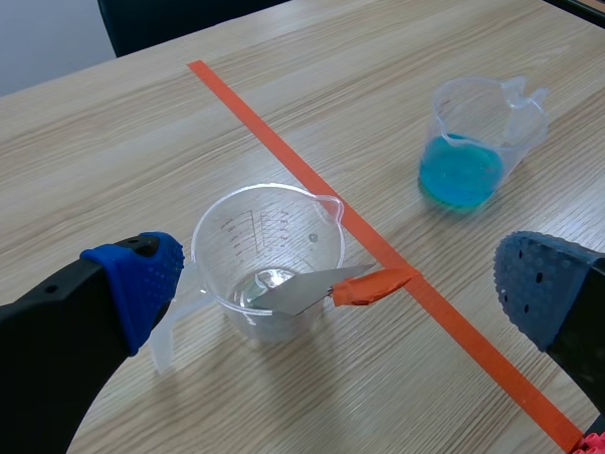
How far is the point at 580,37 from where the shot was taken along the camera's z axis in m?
0.565

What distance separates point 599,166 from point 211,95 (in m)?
0.435

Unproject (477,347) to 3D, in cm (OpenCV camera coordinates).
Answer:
(13.3, 9.1, 29.5)

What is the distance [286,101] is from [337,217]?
0.255 meters

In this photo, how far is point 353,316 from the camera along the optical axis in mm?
309

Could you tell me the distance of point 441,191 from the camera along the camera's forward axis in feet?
1.195

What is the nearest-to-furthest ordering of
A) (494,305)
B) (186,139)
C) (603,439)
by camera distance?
(603,439) → (494,305) → (186,139)

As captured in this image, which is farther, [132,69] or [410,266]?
[132,69]

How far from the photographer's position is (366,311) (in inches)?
12.29

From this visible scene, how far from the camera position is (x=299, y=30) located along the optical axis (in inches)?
22.14

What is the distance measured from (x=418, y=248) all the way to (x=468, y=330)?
8.1cm

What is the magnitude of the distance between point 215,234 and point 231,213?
0.018m

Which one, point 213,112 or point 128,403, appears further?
point 213,112

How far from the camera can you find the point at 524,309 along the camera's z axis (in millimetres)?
97

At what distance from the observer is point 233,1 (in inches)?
25.30

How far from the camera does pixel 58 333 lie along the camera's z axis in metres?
0.073

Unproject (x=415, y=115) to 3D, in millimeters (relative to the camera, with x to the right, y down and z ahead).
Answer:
(131, -130, 456)

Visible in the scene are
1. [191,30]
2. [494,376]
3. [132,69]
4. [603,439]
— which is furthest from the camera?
[191,30]

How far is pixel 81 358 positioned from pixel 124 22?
59.5cm

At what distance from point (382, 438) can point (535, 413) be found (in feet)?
0.359

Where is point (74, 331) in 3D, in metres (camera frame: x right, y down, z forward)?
(-0.044, 0.021, 0.077)

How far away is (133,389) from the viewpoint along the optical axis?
276mm
